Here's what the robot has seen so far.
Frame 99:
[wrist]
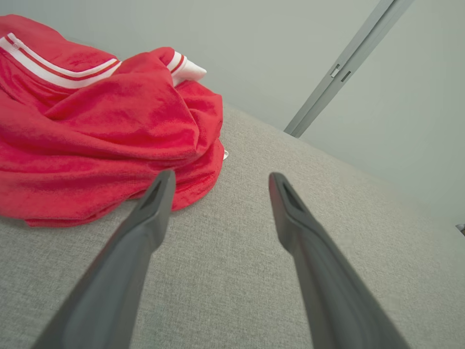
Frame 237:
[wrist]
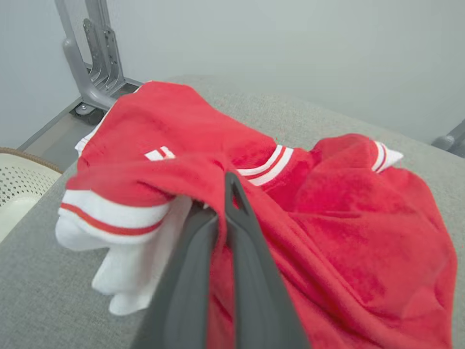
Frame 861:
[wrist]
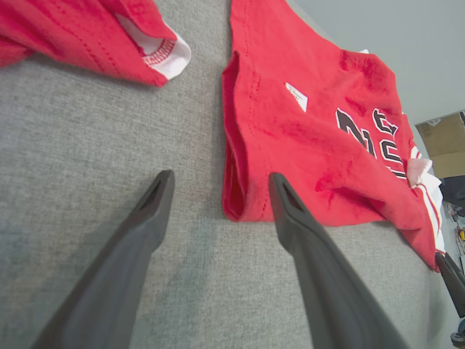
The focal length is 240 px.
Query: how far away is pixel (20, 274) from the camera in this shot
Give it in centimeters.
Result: That's 6.9 cm.
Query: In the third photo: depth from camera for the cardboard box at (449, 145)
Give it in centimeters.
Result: Approximately 101.2 cm.
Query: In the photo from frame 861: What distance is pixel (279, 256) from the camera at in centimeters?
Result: It's about 14.9 cm away.
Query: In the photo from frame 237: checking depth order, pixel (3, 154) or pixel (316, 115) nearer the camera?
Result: It's pixel (316, 115).
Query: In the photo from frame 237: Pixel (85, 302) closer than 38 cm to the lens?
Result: yep
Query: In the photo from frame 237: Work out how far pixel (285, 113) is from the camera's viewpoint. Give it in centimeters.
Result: Roughly 29.9 cm from the viewpoint.
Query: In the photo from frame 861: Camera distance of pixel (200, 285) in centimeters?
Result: Approximately 11.1 cm.
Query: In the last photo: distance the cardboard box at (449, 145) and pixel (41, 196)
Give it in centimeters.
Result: approx 134.6 cm
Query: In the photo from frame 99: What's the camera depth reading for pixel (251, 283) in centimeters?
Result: 20.9 cm from the camera.
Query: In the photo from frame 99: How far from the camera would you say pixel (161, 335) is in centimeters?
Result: It's 15.5 cm away.
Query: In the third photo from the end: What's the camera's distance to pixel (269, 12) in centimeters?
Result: 57.9 cm or so.
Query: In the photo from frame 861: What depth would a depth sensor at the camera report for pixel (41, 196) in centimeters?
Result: It's about 7.6 cm away.
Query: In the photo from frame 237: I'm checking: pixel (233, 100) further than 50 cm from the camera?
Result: nope
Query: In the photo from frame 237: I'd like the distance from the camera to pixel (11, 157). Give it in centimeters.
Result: 49.0 cm or so.
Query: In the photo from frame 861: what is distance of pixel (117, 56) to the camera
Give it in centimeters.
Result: I'd estimate 8.7 cm.
